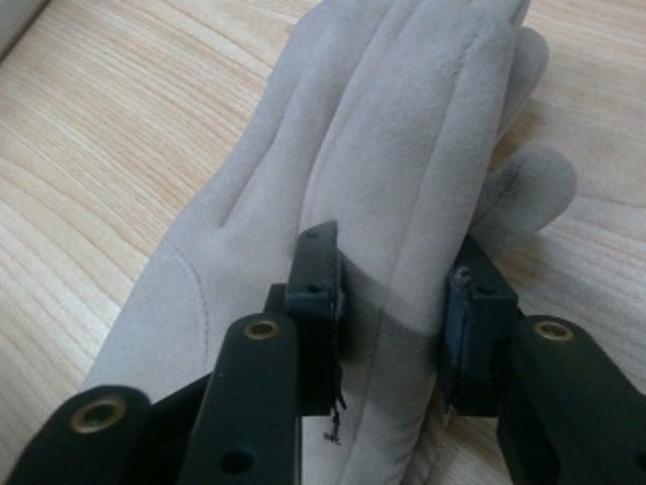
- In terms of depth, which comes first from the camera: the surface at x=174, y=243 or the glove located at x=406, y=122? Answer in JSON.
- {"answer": "glove located at x=406, y=122"}
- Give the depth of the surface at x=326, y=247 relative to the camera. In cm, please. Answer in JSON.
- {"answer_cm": 9.1}
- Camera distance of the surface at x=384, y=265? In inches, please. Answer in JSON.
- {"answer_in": 3.4}
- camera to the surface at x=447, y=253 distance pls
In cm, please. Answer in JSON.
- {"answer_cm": 8.3}
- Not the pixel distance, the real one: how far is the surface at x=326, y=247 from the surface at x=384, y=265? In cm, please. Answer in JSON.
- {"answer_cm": 1.3}
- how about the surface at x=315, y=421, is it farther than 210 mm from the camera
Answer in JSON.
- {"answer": false}
